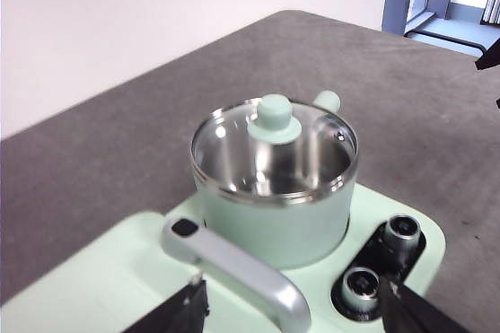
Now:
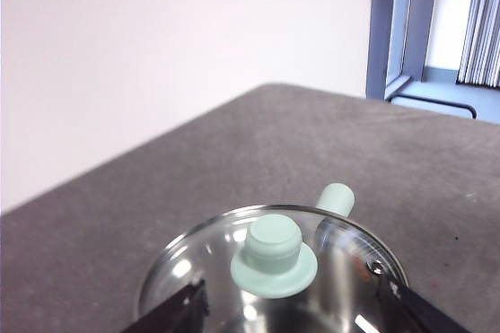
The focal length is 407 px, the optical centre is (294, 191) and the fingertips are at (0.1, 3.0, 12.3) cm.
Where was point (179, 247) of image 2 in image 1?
[218, 117]
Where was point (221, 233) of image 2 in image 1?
[243, 115]
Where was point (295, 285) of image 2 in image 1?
[286, 137]
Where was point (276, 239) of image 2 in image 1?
[276, 108]
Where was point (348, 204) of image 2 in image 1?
[336, 106]
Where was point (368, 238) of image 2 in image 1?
[338, 120]
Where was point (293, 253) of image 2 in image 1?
[286, 118]
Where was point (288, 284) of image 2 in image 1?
[282, 136]
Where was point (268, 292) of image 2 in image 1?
[269, 140]
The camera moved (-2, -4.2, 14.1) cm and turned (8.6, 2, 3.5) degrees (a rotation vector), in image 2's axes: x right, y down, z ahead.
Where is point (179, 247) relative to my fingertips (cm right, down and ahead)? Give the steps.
Match in image 1: (218, 117)
Lens distortion: small
Corrected for the turn = (218, 117) rotated by (-8.6, -2, -3.5) degrees = (202, 184)
Shift in y = 184 - 247 = -63 px
Pixels from centre = 184 - 191 = -7 px
Depth = (focal length × move down - pixels from centre × move ahead) / shift = (407 × (-4.2) - (-7) × 14.1) / (-63) = (-1709.4 - (-98.7)) / (-63) = -1610.7 / (-63) = 25.6 cm
Right of the camera = (x - centre x) × depth / focal length = (179 - 294) × 25.6 / 407 = -7.2 cm
Down from the camera = (y - centre y) × depth / focal length = (247 - 191) × 25.6 / 407 = 3.5 cm
Offset = (right, down, depth) - fingertips = (-7.2, 3.5, 25.6) - (0.1, 3.0, 12.3) = (-7.3, 0.5, 13.3) cm
Between the fingers? no
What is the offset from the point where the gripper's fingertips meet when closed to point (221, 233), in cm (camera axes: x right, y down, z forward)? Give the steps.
Match in image 1: (243, 115)
Lens distortion: small
Corrected for the turn = (243, 115) rotated by (-8.6, -2, -3.5) degrees = (227, 180)
Shift in y = 180 - 233 = -53 px
Pixels from centre = 180 - 191 = -11 px
Depth = (focal length × move down - pixels from centre × move ahead) / shift = (407 × (-4.2) - (-11) × 14.1) / (-53) = (-1709.4 - (-155.1)) / (-53) = -1554.3 / (-53) = 29.3 cm
Right of the camera = (x - centre x) × depth / focal length = (221 - 294) × 29.3 / 407 = -5.3 cm
Down from the camera = (y - centre y) × depth / focal length = (233 - 191) × 29.3 / 407 = 3.0 cm
Offset = (right, down, depth) - fingertips = (-5.3, 3.0, 29.3) - (0.1, 3.0, 12.3) = (-5.4, 0.0, 17.0) cm
Between the fingers? no
